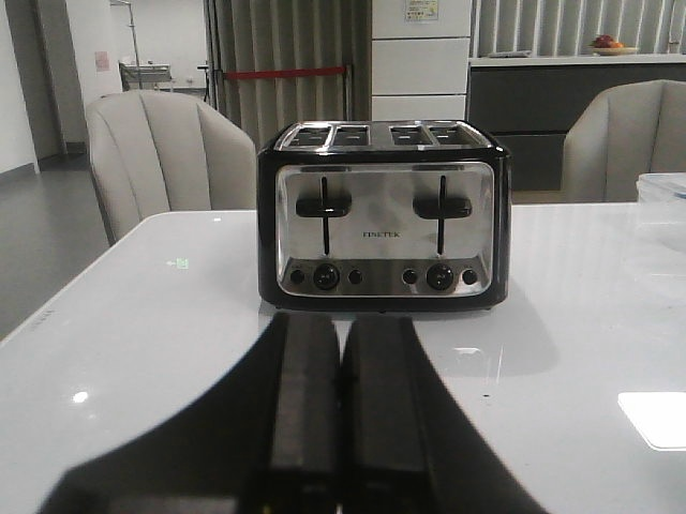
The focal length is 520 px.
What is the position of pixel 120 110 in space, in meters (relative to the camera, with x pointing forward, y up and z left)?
(1.452, 0.336, 0.612)

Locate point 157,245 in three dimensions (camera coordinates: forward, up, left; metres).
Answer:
(0.775, -0.018, 0.275)

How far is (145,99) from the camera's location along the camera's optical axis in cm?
152.9

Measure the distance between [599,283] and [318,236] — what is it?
1.129ft

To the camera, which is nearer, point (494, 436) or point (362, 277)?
point (494, 436)

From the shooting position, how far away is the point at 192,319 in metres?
0.56

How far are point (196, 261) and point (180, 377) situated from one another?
27.6 centimetres

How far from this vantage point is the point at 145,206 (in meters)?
1.46

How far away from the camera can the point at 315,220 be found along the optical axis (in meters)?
0.53

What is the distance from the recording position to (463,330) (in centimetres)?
52.6

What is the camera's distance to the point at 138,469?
0.214ft

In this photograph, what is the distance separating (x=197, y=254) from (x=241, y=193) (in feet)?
3.07

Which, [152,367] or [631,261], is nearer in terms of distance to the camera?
[152,367]

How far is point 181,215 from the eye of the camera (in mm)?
916

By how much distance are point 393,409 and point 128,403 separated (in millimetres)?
404

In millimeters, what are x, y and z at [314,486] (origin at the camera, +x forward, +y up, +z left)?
(71, -34, 4)

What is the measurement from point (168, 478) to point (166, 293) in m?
0.59

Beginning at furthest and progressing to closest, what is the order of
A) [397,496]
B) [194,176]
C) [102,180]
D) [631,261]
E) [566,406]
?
1. [194,176]
2. [102,180]
3. [631,261]
4. [566,406]
5. [397,496]

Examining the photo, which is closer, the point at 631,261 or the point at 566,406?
the point at 566,406

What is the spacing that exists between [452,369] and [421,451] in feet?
1.33

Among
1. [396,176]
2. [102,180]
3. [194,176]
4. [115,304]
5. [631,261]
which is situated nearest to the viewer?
[396,176]

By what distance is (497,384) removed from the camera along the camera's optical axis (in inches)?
17.29

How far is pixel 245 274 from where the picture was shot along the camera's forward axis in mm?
668
